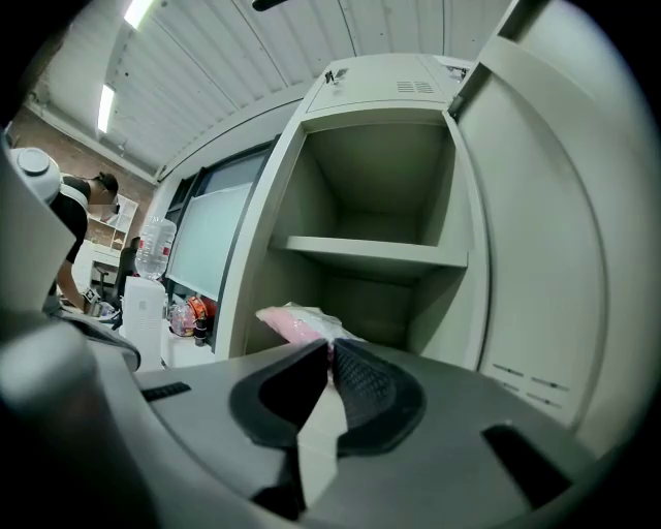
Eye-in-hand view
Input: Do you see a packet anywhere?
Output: yep
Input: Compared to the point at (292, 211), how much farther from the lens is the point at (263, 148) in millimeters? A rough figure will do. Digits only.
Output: 1204
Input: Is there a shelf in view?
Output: yep
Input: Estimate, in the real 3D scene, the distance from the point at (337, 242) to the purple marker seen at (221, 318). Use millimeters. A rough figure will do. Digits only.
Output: not in this picture
